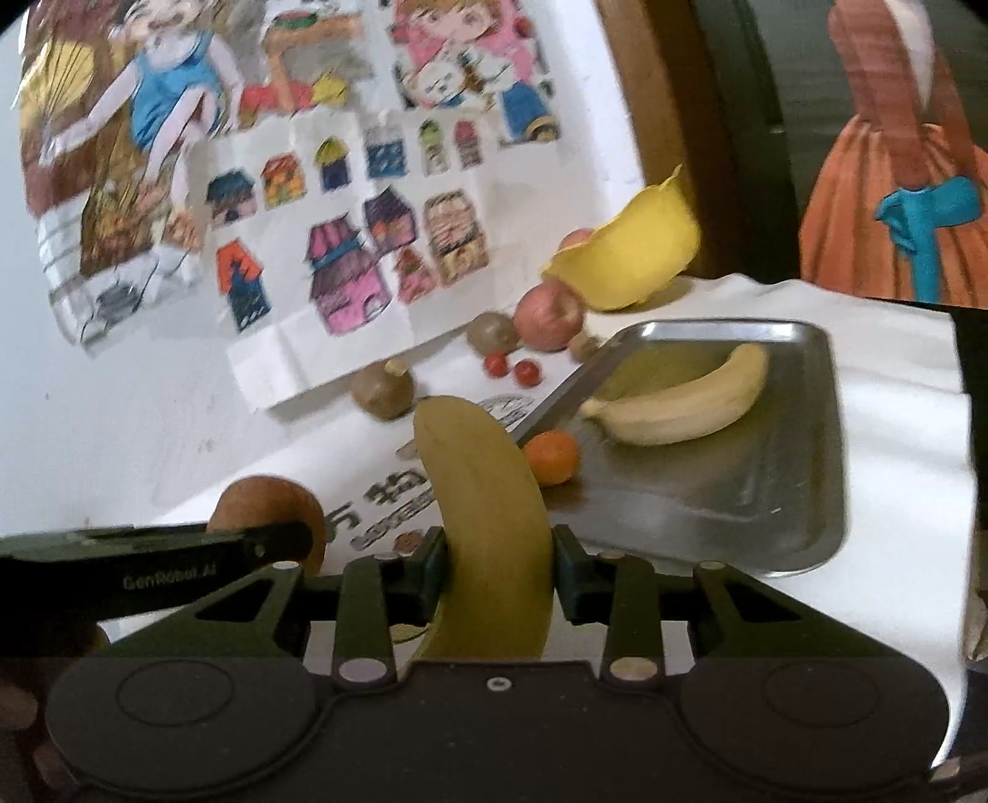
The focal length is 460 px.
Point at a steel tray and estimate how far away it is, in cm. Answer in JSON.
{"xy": [753, 495], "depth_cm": 21.4}
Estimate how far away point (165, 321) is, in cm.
31.7
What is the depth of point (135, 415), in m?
0.31
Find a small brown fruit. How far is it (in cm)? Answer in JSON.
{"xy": [382, 388], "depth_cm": 38.8}
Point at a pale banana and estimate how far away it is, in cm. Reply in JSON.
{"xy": [698, 408], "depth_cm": 25.9}
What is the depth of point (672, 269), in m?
0.47
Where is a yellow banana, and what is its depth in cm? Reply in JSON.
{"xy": [495, 606], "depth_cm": 11.3}
